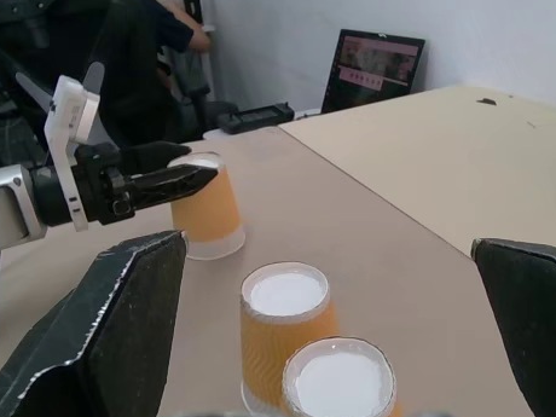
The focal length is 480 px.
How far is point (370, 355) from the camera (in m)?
0.225
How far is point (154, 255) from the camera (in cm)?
8.2
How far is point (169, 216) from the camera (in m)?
0.519
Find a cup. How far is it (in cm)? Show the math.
Pixel: (340, 391)
Edges: (283, 397), (395, 397)
Size in the image = 395 - 283 = 112 px
Physical size ≈ 4.8 cm
Depth = focal length · physical size / size in the image = 480 · 4.8 / 112 = 20.6 cm
